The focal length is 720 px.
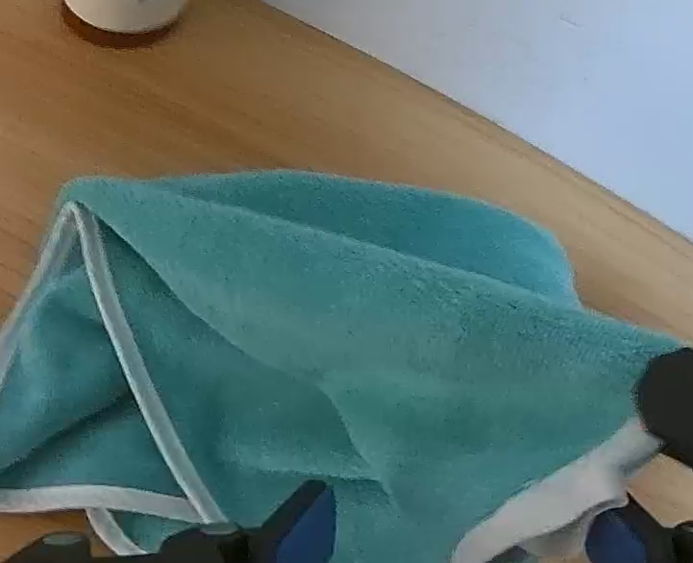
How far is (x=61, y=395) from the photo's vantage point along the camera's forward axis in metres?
0.223

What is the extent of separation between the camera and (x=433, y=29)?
1.143 ft

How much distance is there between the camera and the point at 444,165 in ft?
1.184

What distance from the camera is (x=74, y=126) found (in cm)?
29.4

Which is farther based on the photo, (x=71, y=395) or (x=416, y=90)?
(x=416, y=90)

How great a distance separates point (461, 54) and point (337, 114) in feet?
0.239

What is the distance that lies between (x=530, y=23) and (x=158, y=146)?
0.613ft

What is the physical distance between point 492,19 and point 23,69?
227 millimetres

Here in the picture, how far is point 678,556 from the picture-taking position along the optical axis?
8.9 cm

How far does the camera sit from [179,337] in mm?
224

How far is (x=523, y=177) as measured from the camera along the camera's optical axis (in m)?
0.377

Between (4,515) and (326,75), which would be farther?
(326,75)

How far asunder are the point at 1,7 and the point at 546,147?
30.3cm

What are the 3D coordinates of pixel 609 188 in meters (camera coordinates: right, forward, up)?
(0.153, 0.396, 0.056)

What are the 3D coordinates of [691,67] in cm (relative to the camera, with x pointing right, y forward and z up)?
(16.9, 31.5, 11.0)

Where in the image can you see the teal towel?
(308,334)

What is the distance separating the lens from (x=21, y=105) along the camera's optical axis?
0.288 metres

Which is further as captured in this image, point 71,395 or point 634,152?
point 634,152
